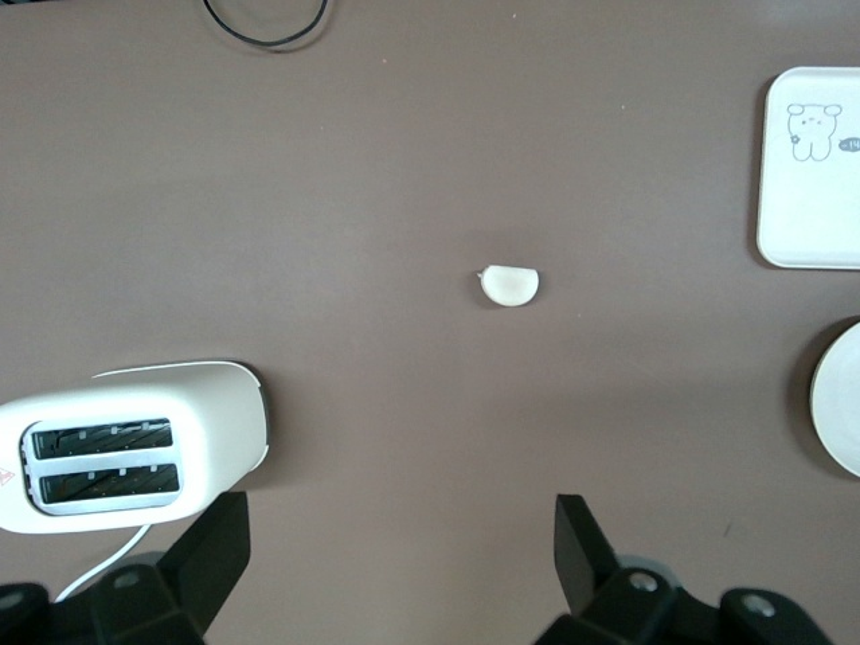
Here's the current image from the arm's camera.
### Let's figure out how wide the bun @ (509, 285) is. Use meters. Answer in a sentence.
To fit around the bun @ (509, 285), the fingers should spread 0.063 m.

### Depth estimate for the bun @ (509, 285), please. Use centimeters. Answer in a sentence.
The distance from the camera to the bun @ (509, 285) is 58.7 cm.

